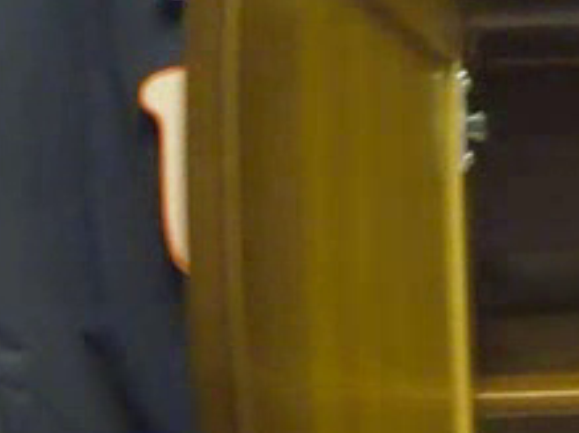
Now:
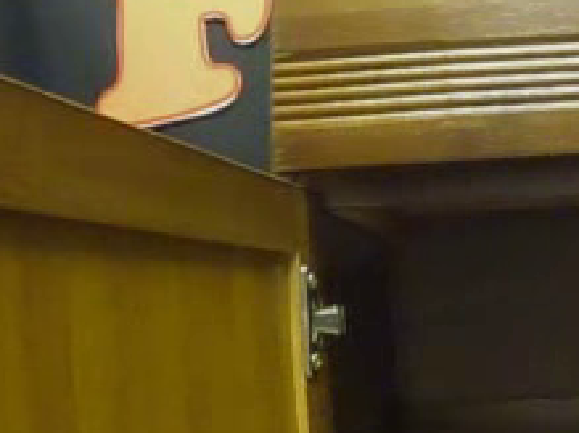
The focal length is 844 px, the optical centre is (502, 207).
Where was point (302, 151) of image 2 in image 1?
out of view
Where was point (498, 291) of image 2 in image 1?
[565, 150]
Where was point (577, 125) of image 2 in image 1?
out of view
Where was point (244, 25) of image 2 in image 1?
out of view
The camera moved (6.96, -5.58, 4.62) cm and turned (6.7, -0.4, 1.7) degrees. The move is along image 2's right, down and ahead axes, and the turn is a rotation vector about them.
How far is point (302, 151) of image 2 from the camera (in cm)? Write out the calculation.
In image 1: out of view, so can't triangulate
Depth ≈ 37.5 cm
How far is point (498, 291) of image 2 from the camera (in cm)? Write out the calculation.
In image 1: (565, 150)
Lens distortion: too large to triangulate
Depth ≈ 76.3 cm
